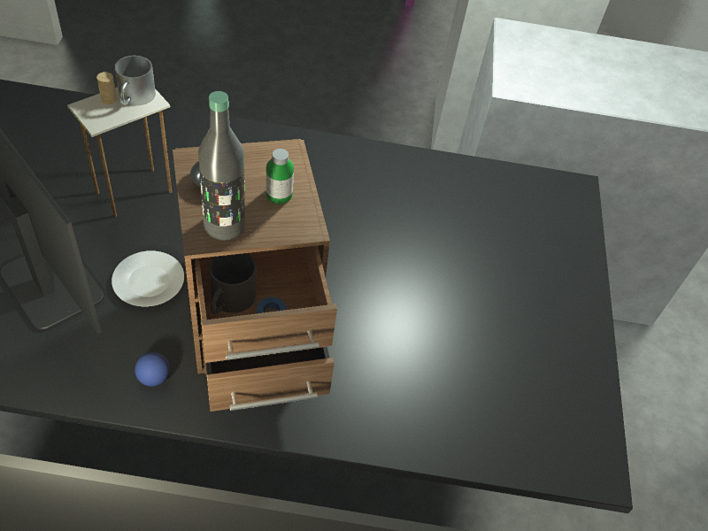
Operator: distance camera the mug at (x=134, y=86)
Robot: Roughly 1.76 m
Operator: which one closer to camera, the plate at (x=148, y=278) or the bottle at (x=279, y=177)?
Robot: The bottle
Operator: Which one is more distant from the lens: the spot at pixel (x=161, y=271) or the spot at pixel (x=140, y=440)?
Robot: The spot at pixel (x=140, y=440)
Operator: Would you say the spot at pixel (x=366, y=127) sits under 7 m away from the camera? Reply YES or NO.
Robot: YES
